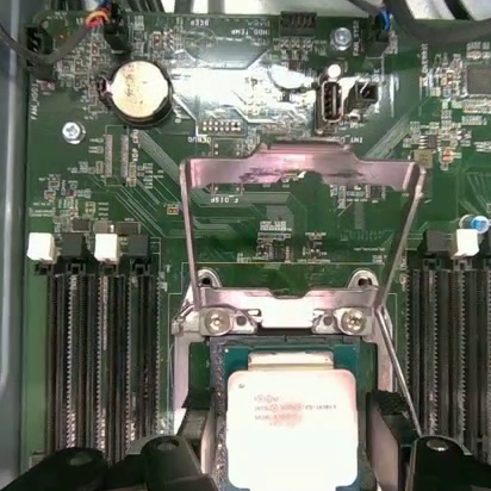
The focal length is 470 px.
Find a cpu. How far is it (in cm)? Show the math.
Pixel: (291, 429)
Endpoints: (225, 428), (358, 428)
Size in pixels = 358 - 225 = 133 px
True size ≈ 4.4 cm
Distance = focal length * true size / size in pixels = 470 * 4.4 / 133 = 15.5 cm
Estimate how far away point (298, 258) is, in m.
0.17
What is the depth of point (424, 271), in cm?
16.4
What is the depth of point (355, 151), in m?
0.17
